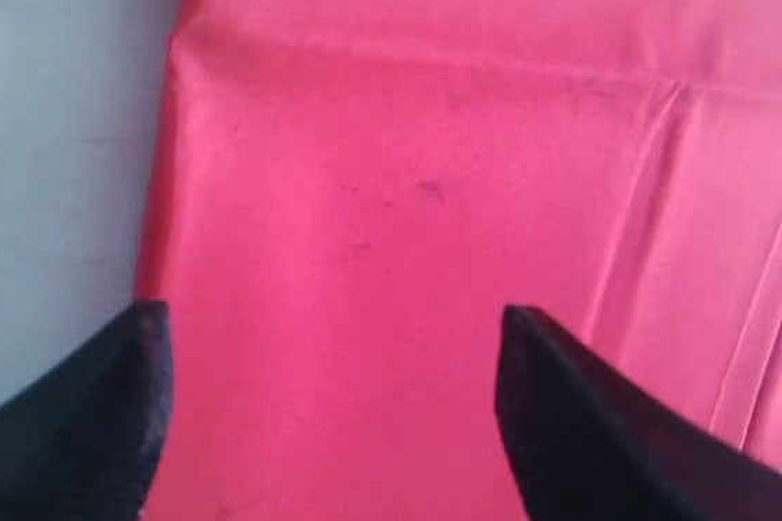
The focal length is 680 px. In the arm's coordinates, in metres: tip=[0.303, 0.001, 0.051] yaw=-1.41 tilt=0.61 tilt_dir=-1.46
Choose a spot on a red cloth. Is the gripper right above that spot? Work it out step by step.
Red cloth: pixel (466, 91)
Going straight down, the gripper lands at: (194, 222)
Error right in the picture ≈ 0.091 m
Error up in the picture ≈ 0.019 m
Picture right, in the arm's axes = (cos(yaw), sin(yaw)) = (cos(-1.41), sin(-1.41)) = (0.160, -0.987)
Picture up, in the arm's axes = (-sin(yaw), cos(yaw)) = (0.987, 0.160)
Move = error right · picture right + error up · picture up = 0.091 · (0.160, -0.987) + 0.019 · (0.987, 0.160) = (0.033, -0.087) m
Target = tip + move = (0.303, 0.001) + (0.033, -0.087) = (0.336, -0.086) m
Length of the move = √(0.033² + (-0.087)²) = 0.093 m
Lined up (within 0.02 m)? 0.093 ≥ 0.02, so no
